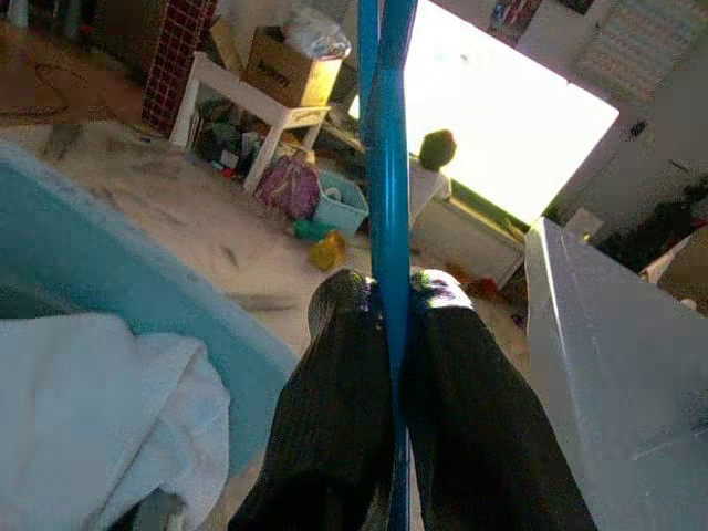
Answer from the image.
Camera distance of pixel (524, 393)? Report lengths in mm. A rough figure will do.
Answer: That's 65 millimetres.
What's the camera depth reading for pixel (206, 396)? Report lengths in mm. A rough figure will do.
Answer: It's 308 millimetres away.
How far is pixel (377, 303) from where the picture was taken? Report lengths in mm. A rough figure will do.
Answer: The depth is 76 millimetres.
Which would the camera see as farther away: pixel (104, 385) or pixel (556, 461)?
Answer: Probably pixel (104, 385).
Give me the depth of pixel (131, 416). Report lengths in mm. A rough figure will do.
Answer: The depth is 271 millimetres.
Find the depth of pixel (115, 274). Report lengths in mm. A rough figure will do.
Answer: Close to 357 millimetres.
